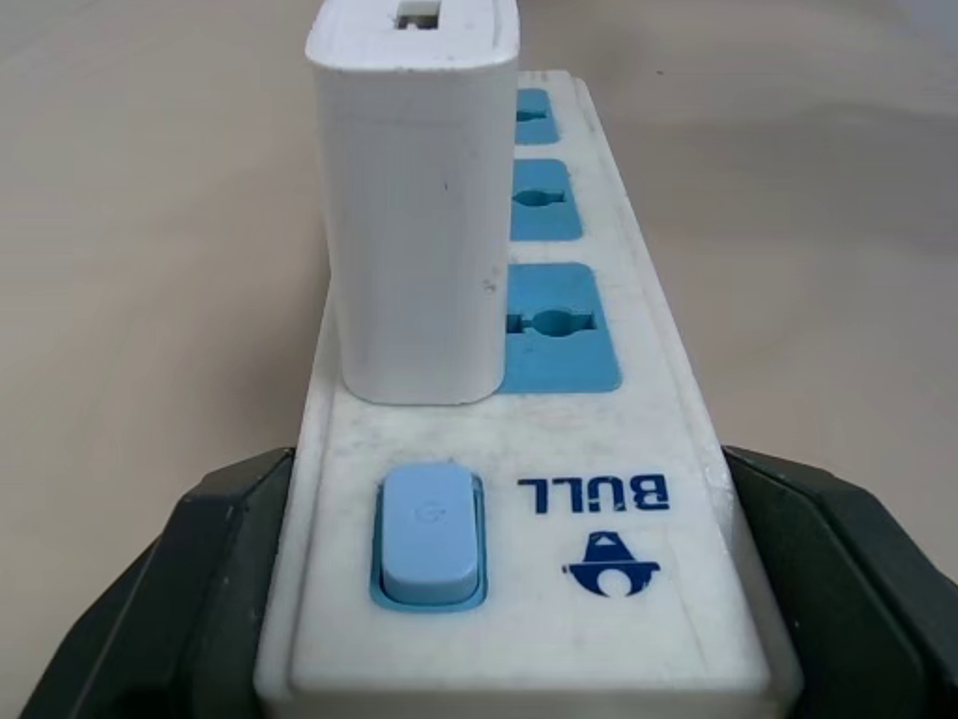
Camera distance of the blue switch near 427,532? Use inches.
3.2 inches or so.
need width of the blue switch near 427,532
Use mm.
It measures about 12 millimeters.
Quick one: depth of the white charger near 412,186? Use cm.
Looks like 8.3 centimeters.
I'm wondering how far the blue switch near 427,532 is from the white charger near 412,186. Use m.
I get 0.039 meters.
